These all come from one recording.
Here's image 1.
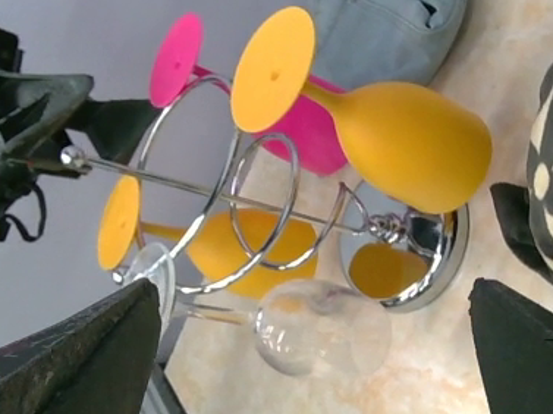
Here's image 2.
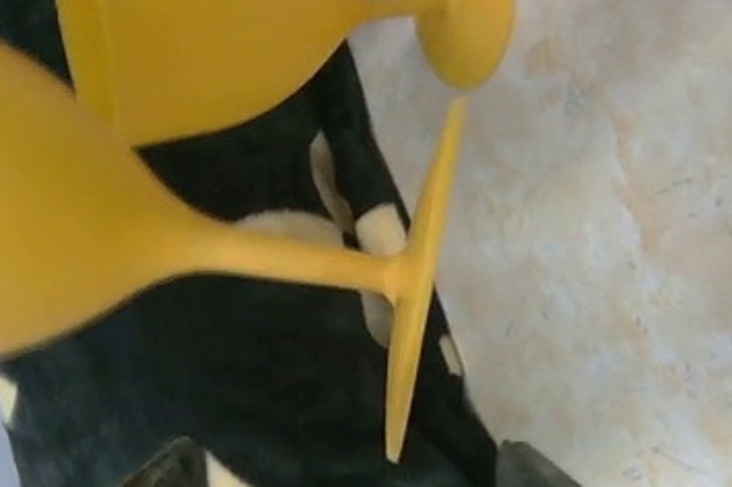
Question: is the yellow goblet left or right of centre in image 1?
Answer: Right

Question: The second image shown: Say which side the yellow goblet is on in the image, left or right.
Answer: Left

